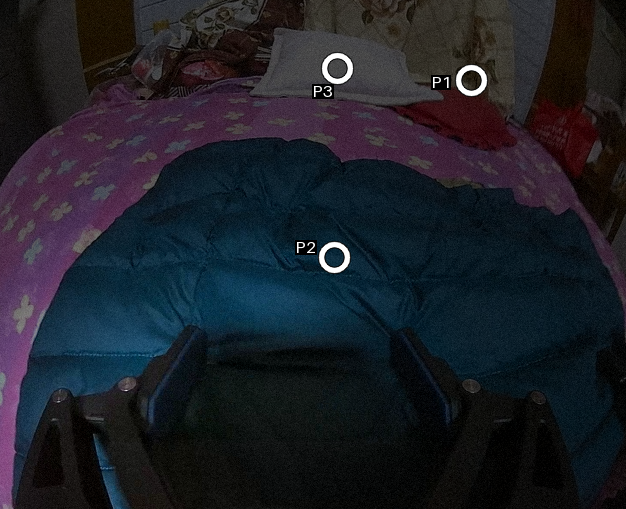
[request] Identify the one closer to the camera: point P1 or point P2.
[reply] point P2
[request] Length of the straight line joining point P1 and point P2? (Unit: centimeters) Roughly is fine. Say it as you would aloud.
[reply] ninety-three centimetres
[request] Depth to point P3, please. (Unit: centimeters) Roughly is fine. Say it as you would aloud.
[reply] fifty-one centimetres
